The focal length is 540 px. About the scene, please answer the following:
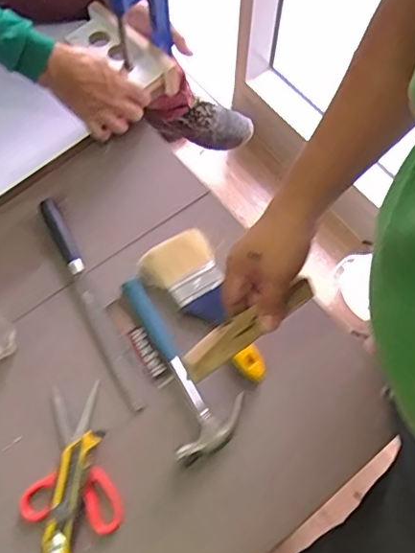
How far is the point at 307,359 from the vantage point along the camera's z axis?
0.683 metres

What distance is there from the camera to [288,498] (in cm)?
63.9

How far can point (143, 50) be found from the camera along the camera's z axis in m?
0.879

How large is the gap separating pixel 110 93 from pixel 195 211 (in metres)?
0.209

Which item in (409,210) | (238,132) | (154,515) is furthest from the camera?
(238,132)

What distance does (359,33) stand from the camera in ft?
8.117

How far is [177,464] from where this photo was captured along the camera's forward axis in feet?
2.120

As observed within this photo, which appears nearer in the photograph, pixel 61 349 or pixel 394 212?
pixel 394 212

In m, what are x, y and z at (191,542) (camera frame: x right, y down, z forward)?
(-0.019, 0.302, 0.618)

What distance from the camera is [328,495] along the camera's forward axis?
637 millimetres

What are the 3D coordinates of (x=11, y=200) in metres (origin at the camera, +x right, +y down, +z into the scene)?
(-0.289, -0.112, 0.793)

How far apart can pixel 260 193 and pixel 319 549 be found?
936 millimetres

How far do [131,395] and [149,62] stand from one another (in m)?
0.533

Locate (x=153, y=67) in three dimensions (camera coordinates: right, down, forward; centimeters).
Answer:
(-8.5, -33.0, 85.1)

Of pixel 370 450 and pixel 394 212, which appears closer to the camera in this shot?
pixel 394 212

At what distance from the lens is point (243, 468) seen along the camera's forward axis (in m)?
0.651

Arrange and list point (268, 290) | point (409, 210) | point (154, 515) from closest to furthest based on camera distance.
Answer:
point (409, 210) < point (268, 290) < point (154, 515)

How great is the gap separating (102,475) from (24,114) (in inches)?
20.28

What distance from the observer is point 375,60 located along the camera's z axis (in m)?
0.473

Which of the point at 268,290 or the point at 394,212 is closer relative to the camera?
the point at 394,212

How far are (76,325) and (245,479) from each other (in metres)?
0.291

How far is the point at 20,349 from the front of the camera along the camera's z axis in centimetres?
70.8

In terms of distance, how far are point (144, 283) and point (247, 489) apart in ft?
0.942
